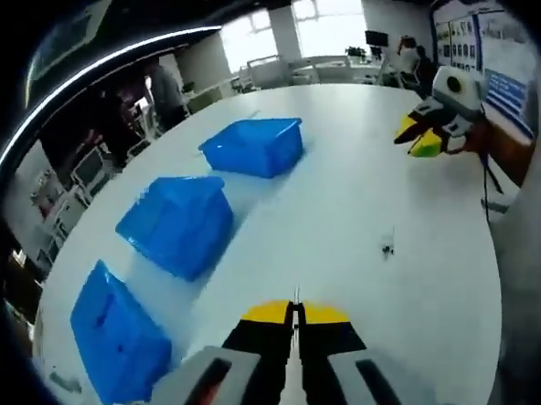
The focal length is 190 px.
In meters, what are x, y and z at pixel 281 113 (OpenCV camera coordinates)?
(0.029, -0.268, 0.536)

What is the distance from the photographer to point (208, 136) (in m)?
0.549

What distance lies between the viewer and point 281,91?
840 millimetres

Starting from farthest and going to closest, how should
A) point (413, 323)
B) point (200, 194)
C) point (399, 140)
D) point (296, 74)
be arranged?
point (296, 74) → point (200, 194) → point (399, 140) → point (413, 323)

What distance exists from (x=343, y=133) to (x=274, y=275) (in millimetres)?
310

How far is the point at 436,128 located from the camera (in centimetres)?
16.3

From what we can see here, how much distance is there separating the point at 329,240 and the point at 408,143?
26.9 cm

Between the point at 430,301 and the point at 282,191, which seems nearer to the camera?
the point at 430,301

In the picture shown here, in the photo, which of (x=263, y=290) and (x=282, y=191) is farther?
(x=282, y=191)

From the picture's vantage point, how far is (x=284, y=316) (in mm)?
88

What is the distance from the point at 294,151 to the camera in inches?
12.26

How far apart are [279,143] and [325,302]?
0.713 feet

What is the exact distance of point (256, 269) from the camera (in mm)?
186

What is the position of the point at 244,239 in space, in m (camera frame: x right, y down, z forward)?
(-0.030, 0.042, 0.219)

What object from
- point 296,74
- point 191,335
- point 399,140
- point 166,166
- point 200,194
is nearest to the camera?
point 191,335

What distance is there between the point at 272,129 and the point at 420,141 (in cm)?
26.5

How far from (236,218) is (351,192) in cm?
15.3

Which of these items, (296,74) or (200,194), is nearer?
(200,194)

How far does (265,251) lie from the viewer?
0.656ft

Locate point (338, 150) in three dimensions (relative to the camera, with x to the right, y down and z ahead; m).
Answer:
(0.116, -0.093, 0.311)

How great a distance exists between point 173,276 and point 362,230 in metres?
0.228

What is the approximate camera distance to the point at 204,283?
0.188m

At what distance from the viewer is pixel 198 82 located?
4300 mm
